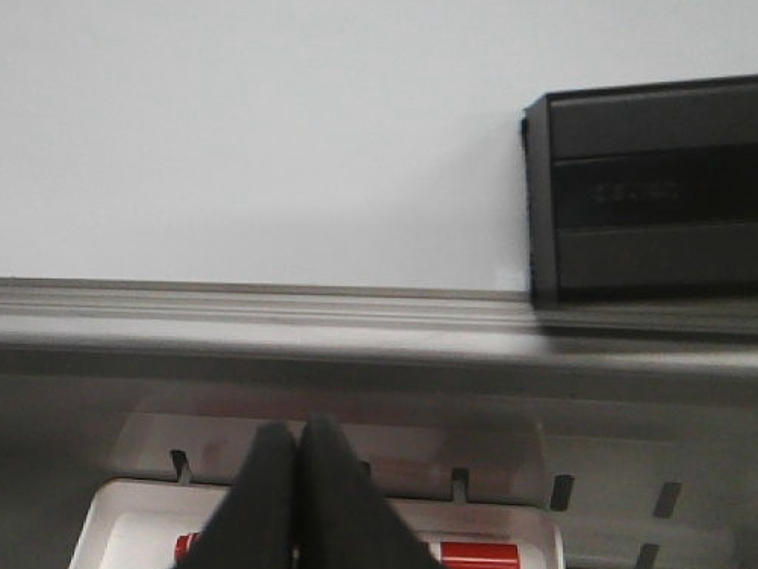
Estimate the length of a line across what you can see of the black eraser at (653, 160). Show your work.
Real size ≈ 4.8 cm
Edge pixels: (650, 85), (660, 298)
Size in the image = √((660 − 650)² + (298 − 85)²) = 213 px
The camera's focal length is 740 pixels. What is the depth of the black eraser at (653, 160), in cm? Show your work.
Distance = focal length × real size / size in the image = 740 × 4.8 / 213 = 16.7 cm
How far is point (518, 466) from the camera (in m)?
0.307
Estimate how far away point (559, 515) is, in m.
0.312
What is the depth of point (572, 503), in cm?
30.6
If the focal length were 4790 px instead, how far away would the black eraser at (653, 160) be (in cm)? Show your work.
Distance = focal length × real size / size in the image = 4790 × 4.8 / 213 = 107.9 cm
